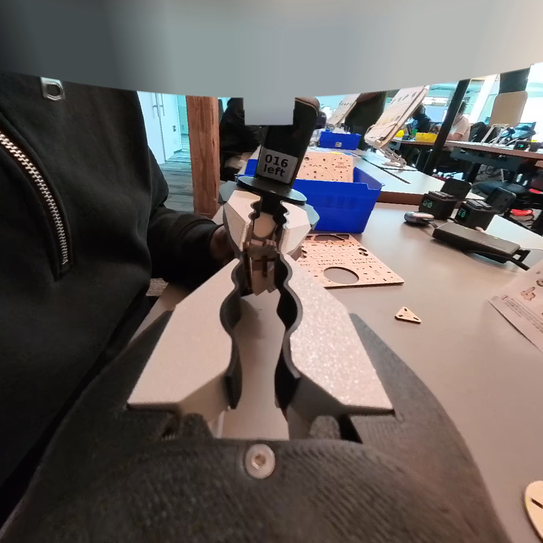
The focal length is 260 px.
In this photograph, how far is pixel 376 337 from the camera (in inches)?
3.30

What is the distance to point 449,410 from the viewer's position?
0.731ft

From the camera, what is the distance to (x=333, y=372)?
71mm

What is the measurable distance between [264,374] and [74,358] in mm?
153

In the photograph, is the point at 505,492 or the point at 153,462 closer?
the point at 153,462

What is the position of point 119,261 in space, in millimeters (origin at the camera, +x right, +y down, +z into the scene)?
(-162, -10, 271)

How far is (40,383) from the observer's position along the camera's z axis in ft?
0.510

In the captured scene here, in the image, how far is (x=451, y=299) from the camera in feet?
1.226

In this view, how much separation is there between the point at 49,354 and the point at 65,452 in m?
0.158

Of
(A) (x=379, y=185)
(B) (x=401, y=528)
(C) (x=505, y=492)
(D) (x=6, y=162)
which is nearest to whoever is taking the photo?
(B) (x=401, y=528)

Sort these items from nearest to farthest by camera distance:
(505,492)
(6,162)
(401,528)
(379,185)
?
(401,528) → (6,162) → (505,492) → (379,185)

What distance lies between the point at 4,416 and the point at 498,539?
8.29 inches

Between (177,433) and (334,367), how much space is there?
0.144 feet

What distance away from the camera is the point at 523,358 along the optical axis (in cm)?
28.4

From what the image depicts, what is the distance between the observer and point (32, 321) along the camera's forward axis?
0.533 feet

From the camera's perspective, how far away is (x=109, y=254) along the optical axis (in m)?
0.256

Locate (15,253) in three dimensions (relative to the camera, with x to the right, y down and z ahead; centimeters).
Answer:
(-16.1, -1.1, 15.6)

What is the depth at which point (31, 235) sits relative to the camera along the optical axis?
168 millimetres

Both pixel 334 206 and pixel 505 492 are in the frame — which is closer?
pixel 505 492

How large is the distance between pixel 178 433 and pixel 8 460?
0.162 meters

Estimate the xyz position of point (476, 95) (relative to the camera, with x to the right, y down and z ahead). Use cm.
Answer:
(369.6, -316.1, 500.3)

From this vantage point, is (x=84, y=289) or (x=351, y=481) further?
(x=84, y=289)

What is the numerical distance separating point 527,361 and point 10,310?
45.4 centimetres
